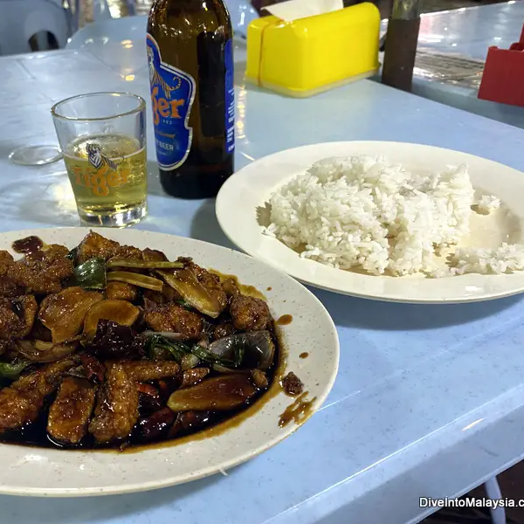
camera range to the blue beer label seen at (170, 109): 22 in
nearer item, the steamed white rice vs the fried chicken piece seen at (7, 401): the fried chicken piece
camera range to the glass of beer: 22 in
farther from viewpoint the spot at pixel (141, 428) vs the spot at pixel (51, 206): the spot at pixel (51, 206)
